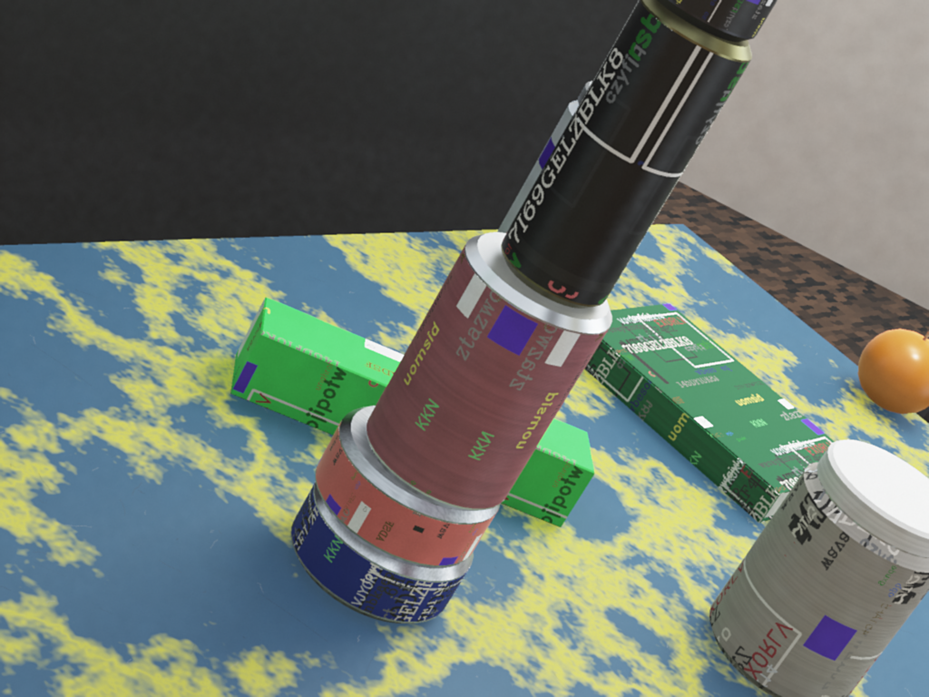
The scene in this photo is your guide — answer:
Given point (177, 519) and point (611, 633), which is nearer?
point (177, 519)

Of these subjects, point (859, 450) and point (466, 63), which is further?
point (466, 63)

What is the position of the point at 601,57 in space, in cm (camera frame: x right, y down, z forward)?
(11.9, -25.2, 160.3)

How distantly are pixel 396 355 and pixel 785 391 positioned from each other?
44.2cm

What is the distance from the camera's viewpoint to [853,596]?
946mm

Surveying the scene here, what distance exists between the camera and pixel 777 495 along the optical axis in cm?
114.3

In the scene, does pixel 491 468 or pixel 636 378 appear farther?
pixel 636 378

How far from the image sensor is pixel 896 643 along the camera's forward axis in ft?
3.625

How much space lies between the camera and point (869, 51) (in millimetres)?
4397

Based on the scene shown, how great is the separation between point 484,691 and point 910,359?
25.13 inches

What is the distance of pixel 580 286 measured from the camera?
2.610ft

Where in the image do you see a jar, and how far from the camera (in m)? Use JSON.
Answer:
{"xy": [828, 575], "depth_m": 0.947}

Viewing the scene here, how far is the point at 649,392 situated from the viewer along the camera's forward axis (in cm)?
119.2

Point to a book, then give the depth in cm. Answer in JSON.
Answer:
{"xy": [707, 406], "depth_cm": 120.1}

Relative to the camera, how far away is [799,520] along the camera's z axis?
95.9 cm

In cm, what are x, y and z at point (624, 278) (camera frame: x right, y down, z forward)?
(12.1, -5.3, 139.4)

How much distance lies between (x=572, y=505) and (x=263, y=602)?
0.237 m

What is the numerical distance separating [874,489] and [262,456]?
1.029 ft

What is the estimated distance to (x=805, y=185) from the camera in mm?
4552
